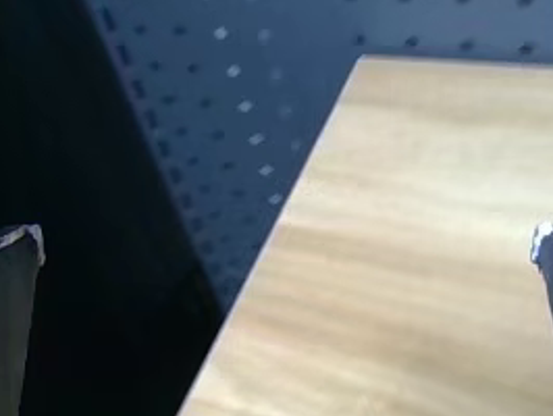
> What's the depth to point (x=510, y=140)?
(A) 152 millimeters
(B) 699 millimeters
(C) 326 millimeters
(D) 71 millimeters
(C) 326 millimeters
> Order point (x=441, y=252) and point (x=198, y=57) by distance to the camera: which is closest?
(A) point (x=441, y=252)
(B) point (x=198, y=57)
(A) point (x=441, y=252)
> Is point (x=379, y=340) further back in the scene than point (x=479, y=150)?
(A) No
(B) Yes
(A) No
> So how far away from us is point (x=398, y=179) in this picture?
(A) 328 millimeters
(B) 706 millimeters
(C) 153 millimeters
(A) 328 millimeters
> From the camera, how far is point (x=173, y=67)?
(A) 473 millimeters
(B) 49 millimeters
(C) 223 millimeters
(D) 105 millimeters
(A) 473 millimeters
